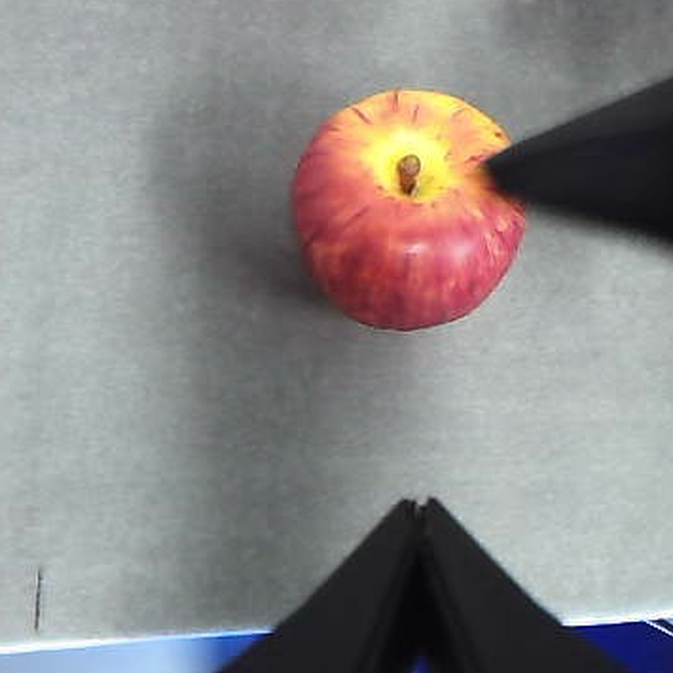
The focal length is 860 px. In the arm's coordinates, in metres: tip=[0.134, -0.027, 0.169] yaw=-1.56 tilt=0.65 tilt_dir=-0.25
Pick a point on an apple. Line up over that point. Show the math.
Apple: pixel (410, 234)
Going straight down, the gripper lands at: (321, 577)
Offset right in the image ≈ 0.016 m
Offset up in the image ≈ 0.094 m
Image right, in the arm's axes = (cos(yaw), sin(yaw)) = (cos(-1.56), sin(-1.56)) = (0.011, -1.000)
Image up, in the arm's axes = (-sin(yaw), cos(yaw)) = (1.000, 0.011)
Move = offset right × image right + offset up × image up = 0.016 × (0.011, -1.000) + 0.094 × (1.000, 0.011) = (0.094, -0.015) m
New position = tip + move = (0.134, -0.027) + (0.094, -0.015) = (0.228, -0.042) m
Distance to move = √(0.094² + (-0.015)²) = 0.095 m
Lined up to begin with (within 0.02 m)? 0.095 ≥ 0.02, so no
